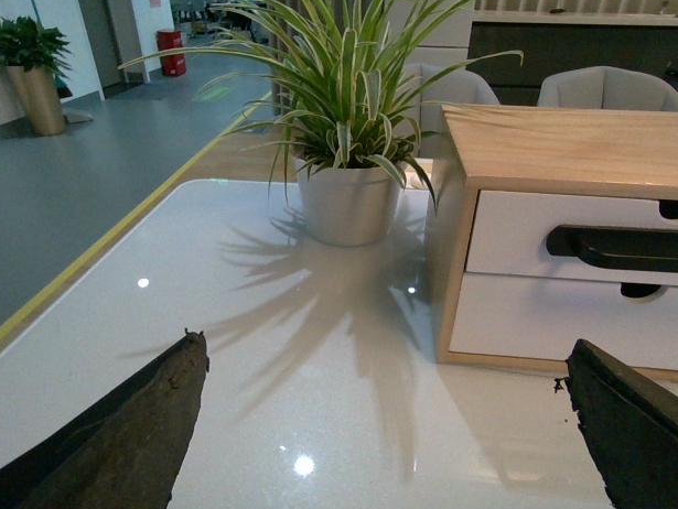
sensor-to-point at (342, 478) distance	34.9cm
the point at (671, 259) z distance from camera	32.5cm
the point at (447, 418) distance to camera	39.8cm
the point at (270, 490) depth (from camera)	34.1cm
the point at (503, 134) z-depth	43.9cm
the point at (287, 329) camera range	50.3cm
line length the point at (582, 368) to the point at (270, 490)	31.4cm
the point at (582, 368) observed depth	9.3cm
